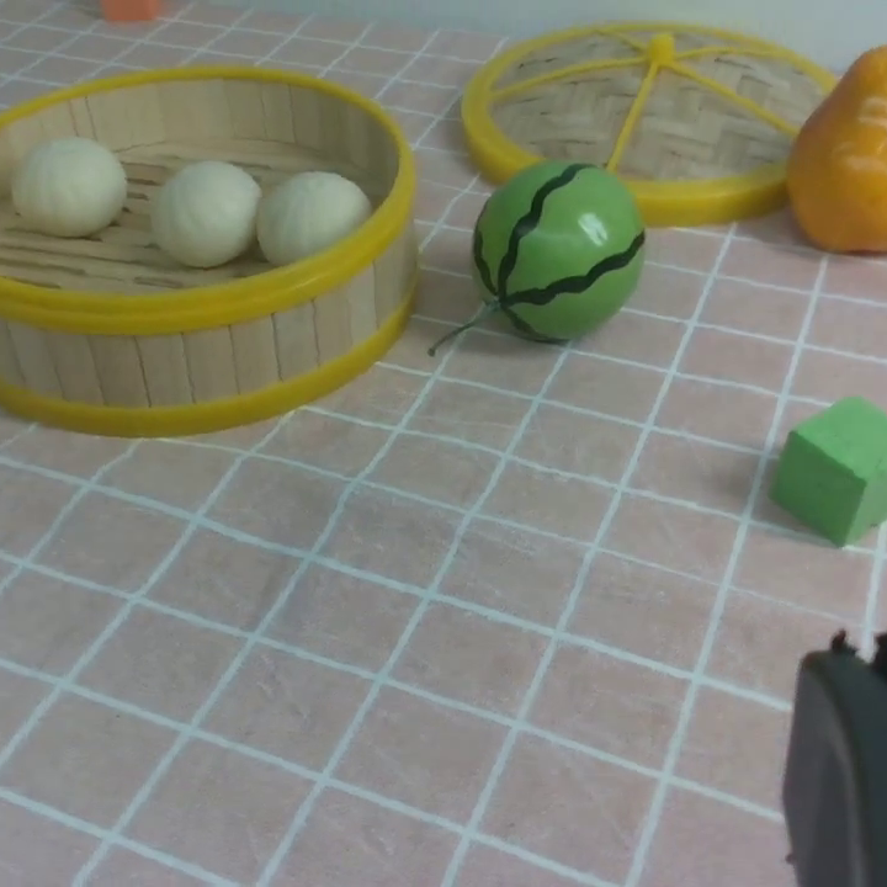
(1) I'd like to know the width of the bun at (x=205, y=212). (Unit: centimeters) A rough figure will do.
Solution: 5 cm
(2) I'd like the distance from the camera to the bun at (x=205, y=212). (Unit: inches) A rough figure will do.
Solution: 19 in
